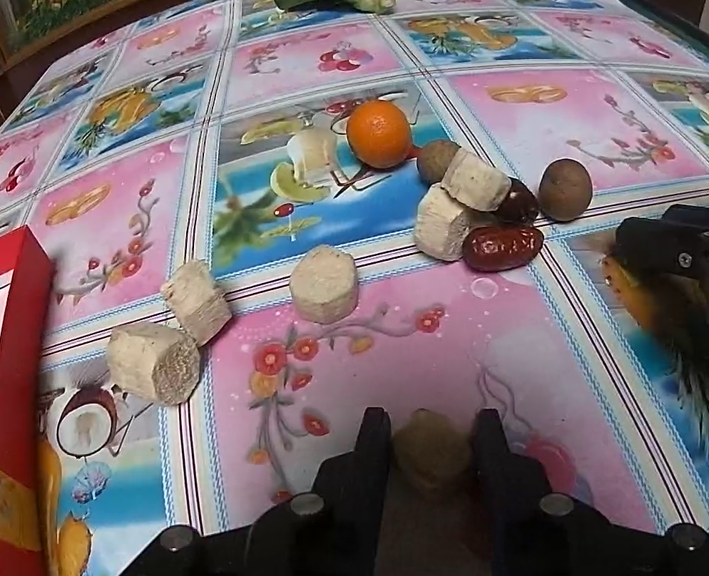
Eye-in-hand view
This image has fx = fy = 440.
What distance separates the spot at pixel (589,554) from the camera? Answer in cm.
5.6
Tell me how far into the scene the spot at pixel (618,527) sits, measured from the camera. Answer in cm.
6.6
Which one is less deep in the scene, the spot at pixel (593,530) or the spot at pixel (640,108)?
spot at pixel (593,530)
For this image, determine the depth of the spot at pixel (675,199). Answer in cm.
17.3
For this image, determine the depth of the spot at pixel (626,514). Answer in cm.
9.7
So how far away from us is the spot at pixel (313,349) in this picture? Answer in cm.
14.9
Work out how far the spot at pixel (618,527) is from the spot at pixel (589,554). Answer in cm.
1.6
